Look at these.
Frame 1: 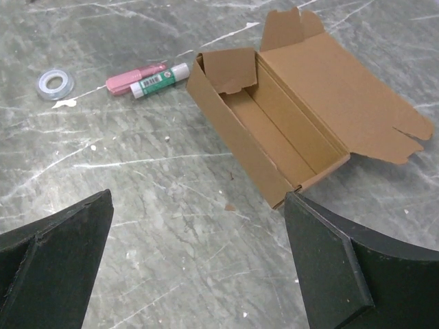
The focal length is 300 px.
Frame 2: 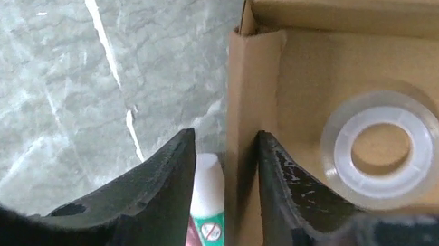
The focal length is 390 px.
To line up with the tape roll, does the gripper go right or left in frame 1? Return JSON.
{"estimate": "left"}
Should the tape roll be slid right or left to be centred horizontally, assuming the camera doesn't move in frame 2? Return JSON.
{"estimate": "left"}
